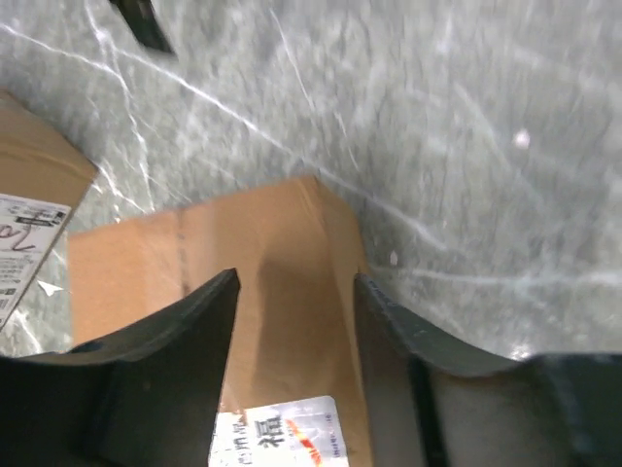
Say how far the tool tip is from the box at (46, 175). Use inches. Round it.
The separation between the fingertips and the box at (46, 175) measures 10 inches.
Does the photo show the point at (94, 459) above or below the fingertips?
The point at (94, 459) appears below the fingertips in the photo.
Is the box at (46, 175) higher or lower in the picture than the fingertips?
The box at (46, 175) is higher in the picture.
